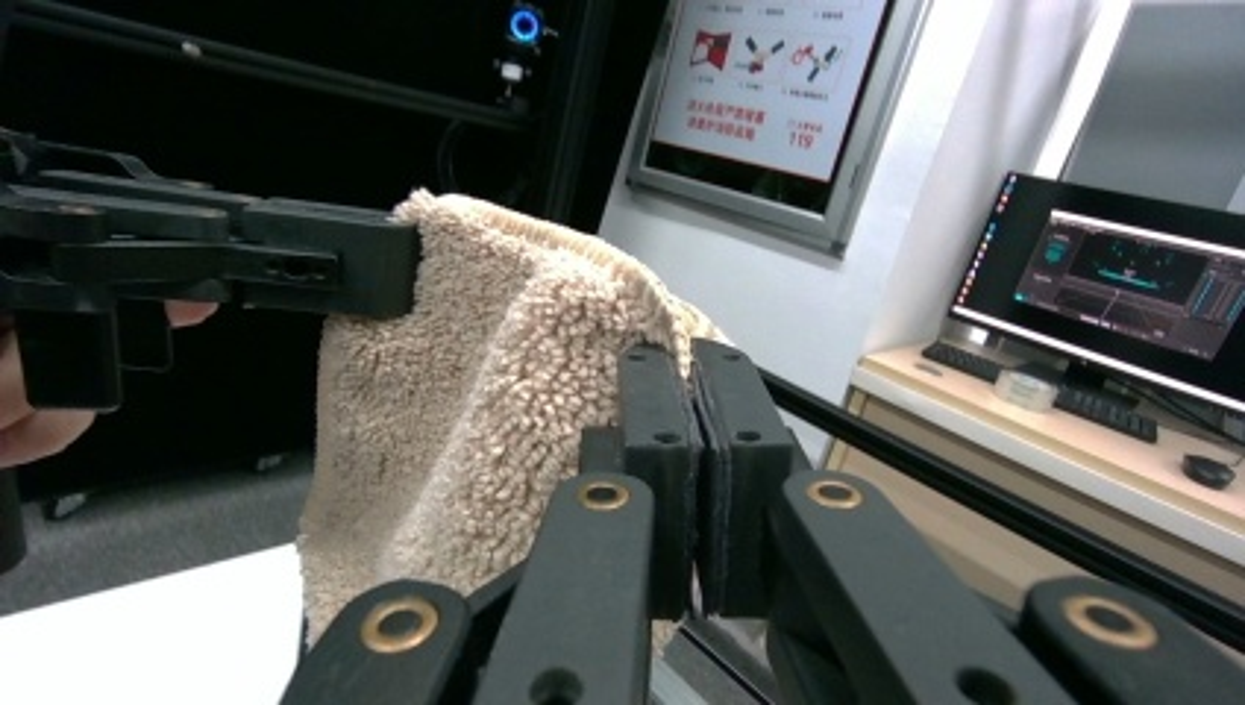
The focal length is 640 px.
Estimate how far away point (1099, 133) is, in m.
1.520
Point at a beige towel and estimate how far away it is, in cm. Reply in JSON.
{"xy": [521, 268], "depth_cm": 14.7}
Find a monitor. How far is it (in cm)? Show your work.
Position in the image: (1105, 274)
Endpoints: (1094, 373), (1132, 195)
Size in the image = √((1132 - 1094)² + (373 - 195)²) = 182 px
Actual size ≈ 37.3 cm
Depth = focal length · actual size / size in the image = 640 · 37.3 / 182 = 131.2 cm
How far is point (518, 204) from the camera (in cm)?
154.5
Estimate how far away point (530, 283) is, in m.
0.137
